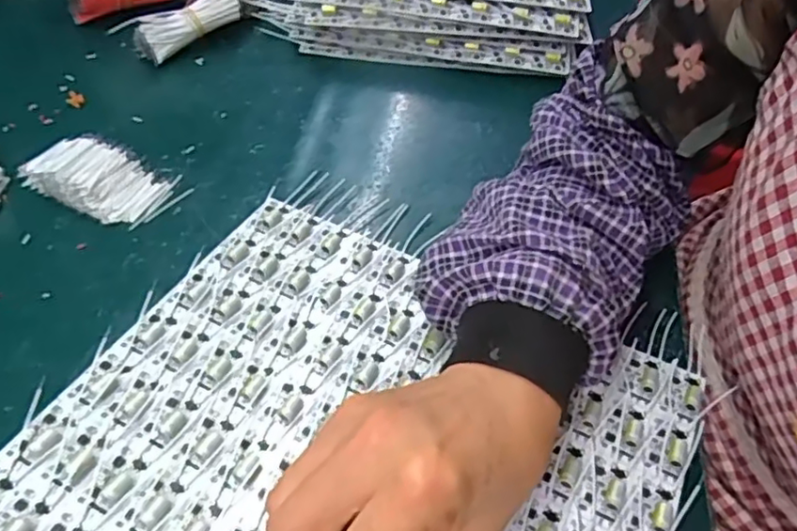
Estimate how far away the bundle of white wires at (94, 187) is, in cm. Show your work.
Edge pixels: (18, 168), (191, 190)
Real size ≈ 11.7 cm
Apparent size = √((191 − 18)² + (190 − 168)²) = 174 px
Focal length ≈ 620 px
Depth = focal length × real size / apparent size = 620 × 11.7 / 174 = 41.7 cm
